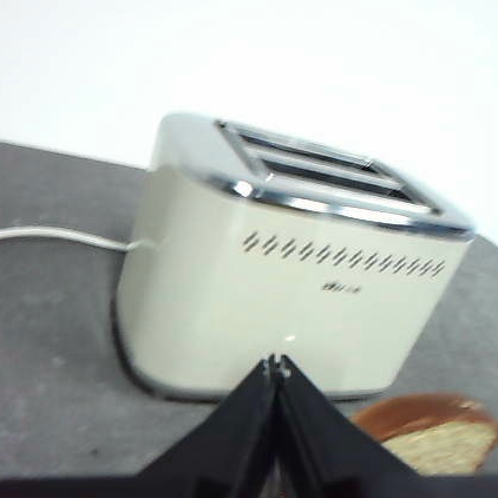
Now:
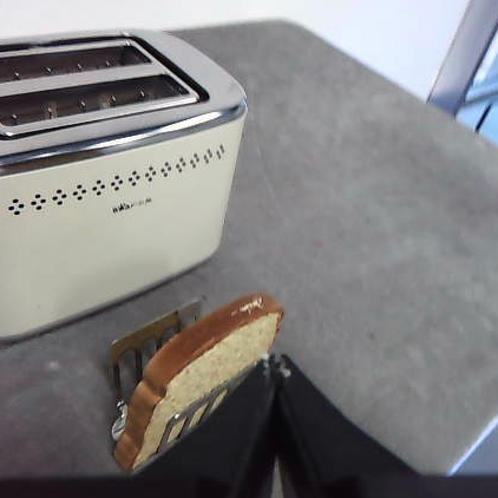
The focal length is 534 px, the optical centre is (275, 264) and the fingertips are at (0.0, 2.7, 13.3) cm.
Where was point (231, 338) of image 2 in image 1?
[443, 432]
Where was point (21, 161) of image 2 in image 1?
[271, 201]
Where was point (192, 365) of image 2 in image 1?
[396, 442]
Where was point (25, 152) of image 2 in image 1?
[278, 194]
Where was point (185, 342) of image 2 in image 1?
[397, 411]
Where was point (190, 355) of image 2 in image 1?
[399, 427]
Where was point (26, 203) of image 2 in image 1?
[258, 243]
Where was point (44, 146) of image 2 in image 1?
[295, 196]
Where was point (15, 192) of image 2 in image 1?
[255, 228]
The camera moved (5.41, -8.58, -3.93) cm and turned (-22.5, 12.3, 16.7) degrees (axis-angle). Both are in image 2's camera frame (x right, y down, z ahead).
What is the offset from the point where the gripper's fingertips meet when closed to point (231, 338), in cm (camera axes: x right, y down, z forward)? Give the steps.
Same point in image 1: (443, 432)
Lens distortion: small
Corrected for the turn = (443, 432) rotated by (22.5, -12.3, -16.7) degrees = (329, 182)
Disparity in y = 182 - 338 = -156 px
Pixels from centre = 182 - 264 = -82 px
Depth = (focal length * move down - pixels from centre * move ahead) / disparity = (534 * (-8.58) - (-82) * (-3.93)) / (-156) = (-4581.72 - 322.26) / (-156) = -4903.98 / (-156) = 31.4 cm
Right of the camera = (x - centre x) * depth / focal length = (231 - 275) * 31.4 / 534 = -2.6 cm
Down from the camera = (y - centre y) * depth / focal length = (338 - 264) * 31.4 / 534 = 4.4 cm
From the fingertips = (right, down, depth) - fingertips = (-2.6, 4.4, 31.4) - (0.0, 2.7, 13.3) = (-2.6, 1.7, 18.1) cm
Is that point where the fingertips would close? no
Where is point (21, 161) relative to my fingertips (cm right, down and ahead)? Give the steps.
Same point in image 1: (271, 201)
Lens distortion: small
Corrected for the turn = (271, 201) rotated by (22.5, -12.3, -16.7) degrees = (90, -15)
Disparity in y = -15 - 161 = -176 px
Pixels from centre = -15 - 264 = -279 px
Depth = (focal length * move down - pixels from centre * move ahead) / disparity = (534 * (-8.58) - (-279) * (-3.93)) / (-176) = (-4581.72 - 1096.47) / (-176) = -5678.19 / (-176) = 32.3 cm
Right of the camera ≈ -15.2 cm
Down from the camera ≈ -6.2 cm
From the fingertips = (right, down, depth) - fingertips = (-15.2, -6.2, 32.3) - (0.0, 2.7, 13.3) = (-15.2, -8.9, 19.0) cm
Is that point where the fingertips would close? no
